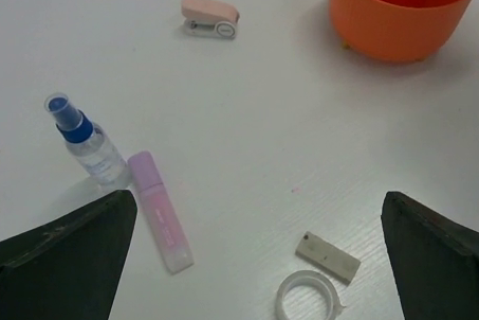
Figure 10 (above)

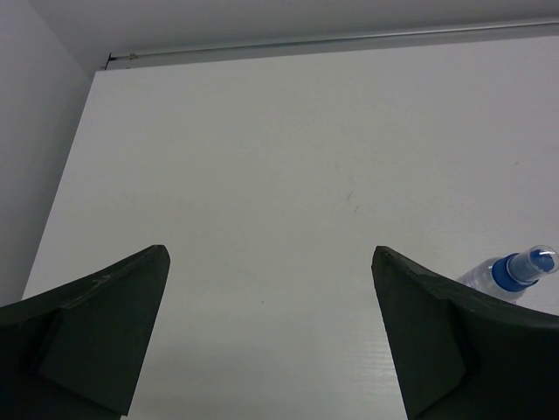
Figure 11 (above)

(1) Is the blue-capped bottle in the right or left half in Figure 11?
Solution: Right.
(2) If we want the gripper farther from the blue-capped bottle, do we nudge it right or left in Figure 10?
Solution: Right.
